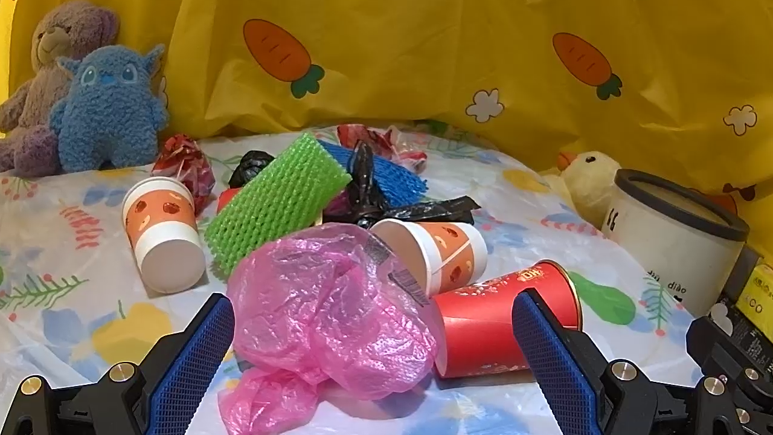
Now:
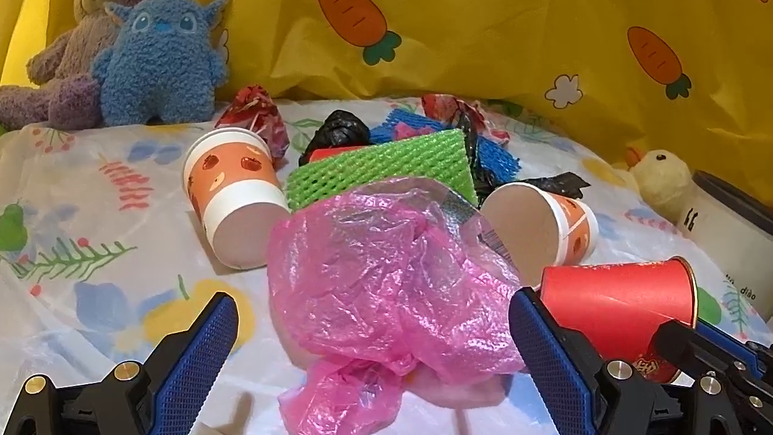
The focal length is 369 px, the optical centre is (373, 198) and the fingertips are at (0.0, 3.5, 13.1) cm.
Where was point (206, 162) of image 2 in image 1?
[137, 207]
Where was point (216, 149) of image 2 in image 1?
[145, 196]
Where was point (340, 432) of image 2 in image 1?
[256, 423]
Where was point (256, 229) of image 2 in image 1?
[175, 262]
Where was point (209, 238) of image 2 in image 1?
[139, 269]
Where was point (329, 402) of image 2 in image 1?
[249, 399]
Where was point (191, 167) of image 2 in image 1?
[127, 210]
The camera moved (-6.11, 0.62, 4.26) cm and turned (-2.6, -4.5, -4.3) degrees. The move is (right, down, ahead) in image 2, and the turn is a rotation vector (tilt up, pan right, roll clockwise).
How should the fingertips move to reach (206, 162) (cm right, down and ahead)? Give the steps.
Match in image 1: (137, 207)
Lens distortion: too large to triangulate
Depth ≈ 22.5 cm
Right of the camera ≈ -11.0 cm
Down from the camera ≈ -2.4 cm
From the fingertips = (right, down, depth) − fingertips = (-11.0, -2.4, 22.5) − (0.0, 3.5, 13.1) = (-11.0, -5.9, 9.4) cm
Would the fingertips close on that exact spot? no
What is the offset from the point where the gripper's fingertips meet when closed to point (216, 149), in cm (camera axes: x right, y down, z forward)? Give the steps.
Match in image 1: (145, 196)
Lens distortion: too large to triangulate
Depth ≈ 23.0 cm
Right of the camera ≈ -10.5 cm
Down from the camera ≈ -3.3 cm
From the fingertips = (right, down, depth) − fingertips = (-10.5, -3.3, 23.0) − (0.0, 3.5, 13.1) = (-10.5, -6.8, 9.9) cm
Would the fingertips close on that exact spot? no
